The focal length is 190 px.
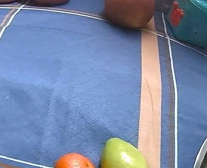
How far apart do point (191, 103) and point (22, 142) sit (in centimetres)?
20.0

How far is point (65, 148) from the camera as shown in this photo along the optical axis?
0.164m

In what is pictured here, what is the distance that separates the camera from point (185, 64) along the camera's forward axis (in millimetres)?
267

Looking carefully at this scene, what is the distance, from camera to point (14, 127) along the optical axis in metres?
0.166

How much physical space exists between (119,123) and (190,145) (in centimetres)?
8.6

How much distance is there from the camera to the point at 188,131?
20.2 centimetres

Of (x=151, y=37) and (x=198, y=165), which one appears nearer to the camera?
(x=198, y=165)

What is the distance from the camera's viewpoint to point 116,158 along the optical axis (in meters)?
0.142

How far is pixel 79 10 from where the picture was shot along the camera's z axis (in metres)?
0.292

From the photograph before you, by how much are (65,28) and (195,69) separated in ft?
0.640

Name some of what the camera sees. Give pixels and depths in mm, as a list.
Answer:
- blue worktop cloth [32,88]: 194 mm

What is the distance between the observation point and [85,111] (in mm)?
188

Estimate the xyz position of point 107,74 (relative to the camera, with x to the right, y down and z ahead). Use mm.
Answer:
(4, -10, 220)

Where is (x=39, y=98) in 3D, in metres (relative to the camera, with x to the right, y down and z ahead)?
(-0.065, 0.013, 0.188)

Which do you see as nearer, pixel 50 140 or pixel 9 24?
pixel 50 140

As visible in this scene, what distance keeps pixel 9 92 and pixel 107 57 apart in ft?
0.397

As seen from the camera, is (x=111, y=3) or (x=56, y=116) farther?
(x=111, y=3)

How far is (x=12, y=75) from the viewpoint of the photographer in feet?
0.652
